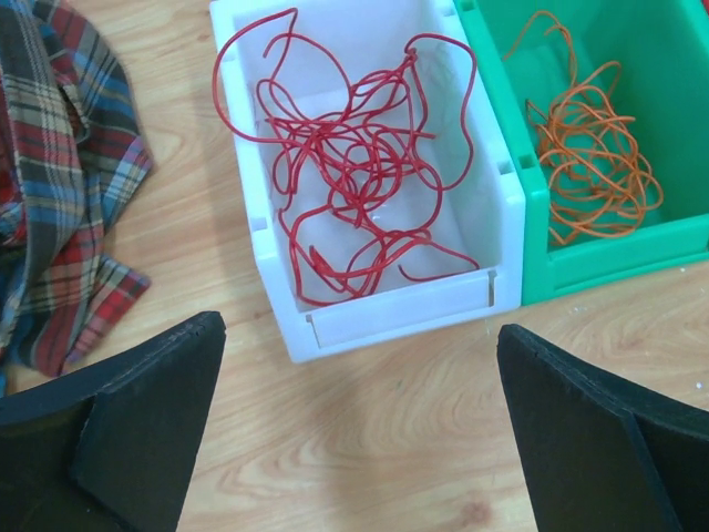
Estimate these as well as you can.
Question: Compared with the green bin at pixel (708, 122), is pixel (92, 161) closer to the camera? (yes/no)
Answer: no

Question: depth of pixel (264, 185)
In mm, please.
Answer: 213

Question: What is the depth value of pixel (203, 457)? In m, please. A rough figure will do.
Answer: 0.26

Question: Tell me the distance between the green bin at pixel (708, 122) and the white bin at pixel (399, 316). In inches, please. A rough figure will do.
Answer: 7

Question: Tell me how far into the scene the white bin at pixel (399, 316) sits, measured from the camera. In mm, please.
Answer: 236

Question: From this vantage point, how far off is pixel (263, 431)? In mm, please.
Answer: 259

